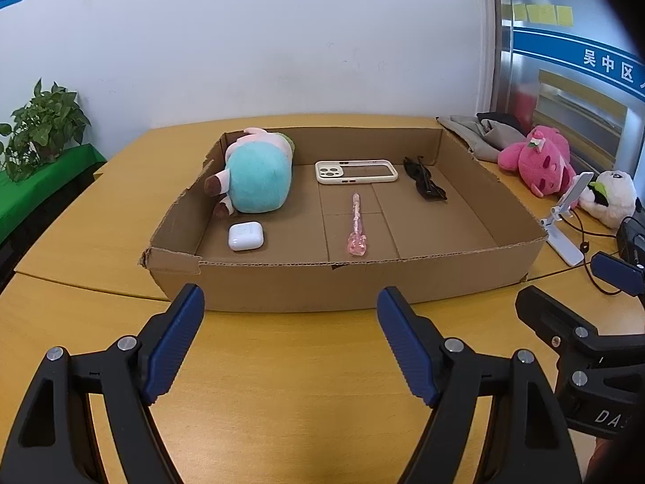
Give the pixel coordinates of the teal plush toy.
Answer:
(259,181)
At which pixel can you see a shallow cardboard tray, and how far away, in millimetres?
Answer:
(377,281), 223 mm
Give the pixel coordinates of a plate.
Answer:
I can't spot any plate.
Find the pink wand pen and give the pixel.
Answer:
(355,227)
How about the white earbud case, does it exceed 19 mm across?
Answer:
Yes
